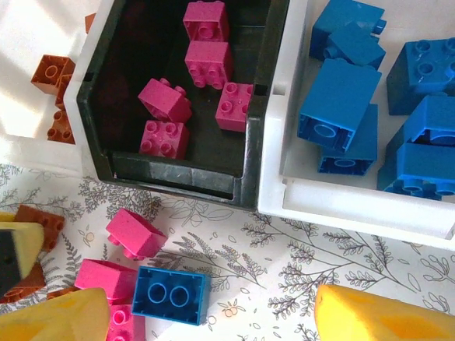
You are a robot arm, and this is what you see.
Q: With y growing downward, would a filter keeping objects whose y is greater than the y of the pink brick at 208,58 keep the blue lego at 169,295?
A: Yes.
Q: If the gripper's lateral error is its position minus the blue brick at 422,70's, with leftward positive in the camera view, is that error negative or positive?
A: Positive.
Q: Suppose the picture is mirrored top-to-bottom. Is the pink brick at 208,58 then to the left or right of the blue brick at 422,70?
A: Left.
